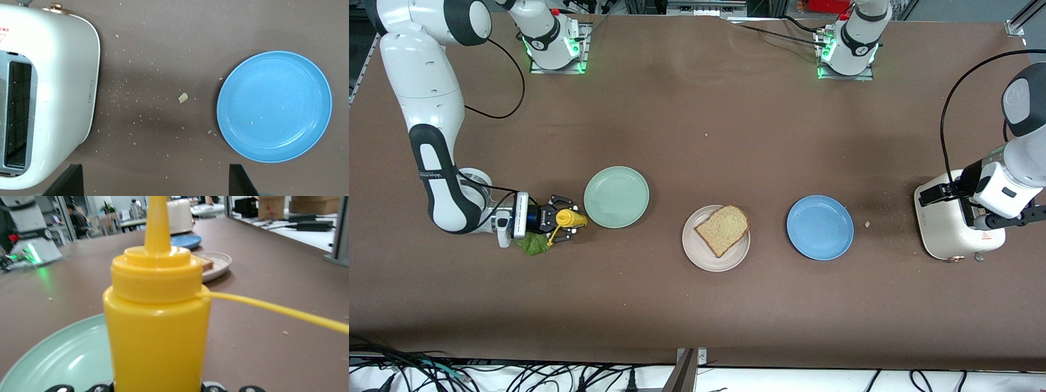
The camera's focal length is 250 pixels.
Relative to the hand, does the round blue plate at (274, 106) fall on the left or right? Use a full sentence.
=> Measured against the claw, the round blue plate at (274, 106) lies right.
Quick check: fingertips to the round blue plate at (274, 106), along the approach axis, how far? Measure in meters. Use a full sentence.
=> The approach depth from the fingertips to the round blue plate at (274, 106) is about 0.281 meters.
